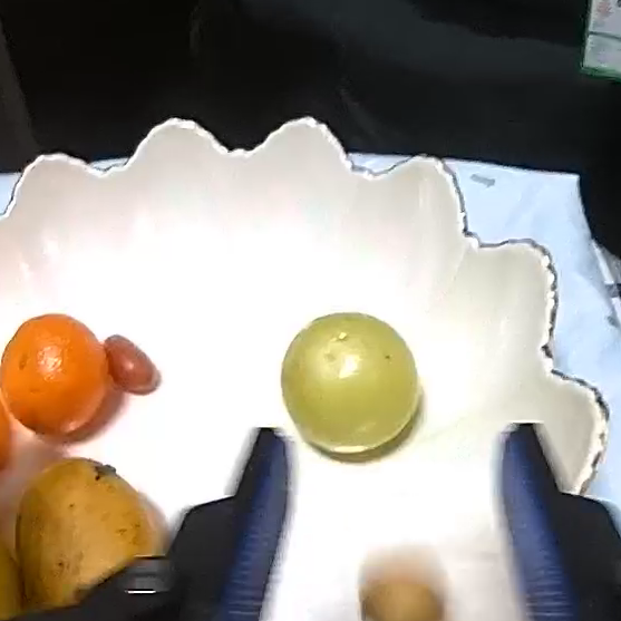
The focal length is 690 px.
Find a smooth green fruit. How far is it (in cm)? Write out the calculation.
Pixel: (349, 379)
Endpoints: (338, 314), (361, 453)
Span in the image = sqrt((361 - 338)**2 + (453 - 314)**2) = 141 px
True span ~ 4.8 cm
Depth = focal length * true span / span in the image = 690 * 4.8 / 141 = 23.5 cm
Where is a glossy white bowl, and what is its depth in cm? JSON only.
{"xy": [194, 248], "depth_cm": 29.2}
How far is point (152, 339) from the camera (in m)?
0.282
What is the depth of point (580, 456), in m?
0.169
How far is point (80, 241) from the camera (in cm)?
28.3
